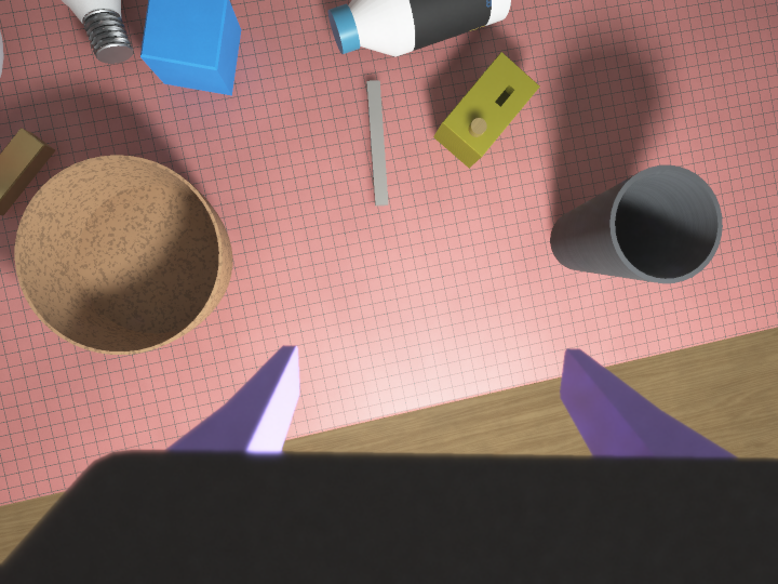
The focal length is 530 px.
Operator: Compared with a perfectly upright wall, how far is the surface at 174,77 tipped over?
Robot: 0°
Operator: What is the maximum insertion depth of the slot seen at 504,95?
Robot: 1.1 centimetres
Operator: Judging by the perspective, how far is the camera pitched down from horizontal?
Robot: 85°
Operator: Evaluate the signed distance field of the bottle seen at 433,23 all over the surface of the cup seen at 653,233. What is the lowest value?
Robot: 14.8 centimetres
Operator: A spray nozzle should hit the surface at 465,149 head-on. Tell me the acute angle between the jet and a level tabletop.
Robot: 1°
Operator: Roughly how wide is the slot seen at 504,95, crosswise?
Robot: 0.6 centimetres
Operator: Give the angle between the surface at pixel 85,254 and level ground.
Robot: 0°
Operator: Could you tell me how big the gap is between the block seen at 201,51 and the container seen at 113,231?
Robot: 6.8 centimetres
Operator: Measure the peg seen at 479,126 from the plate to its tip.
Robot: 0.8 centimetres
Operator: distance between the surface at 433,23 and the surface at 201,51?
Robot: 15.8 centimetres
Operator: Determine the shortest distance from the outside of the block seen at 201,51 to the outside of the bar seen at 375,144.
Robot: 9.8 centimetres
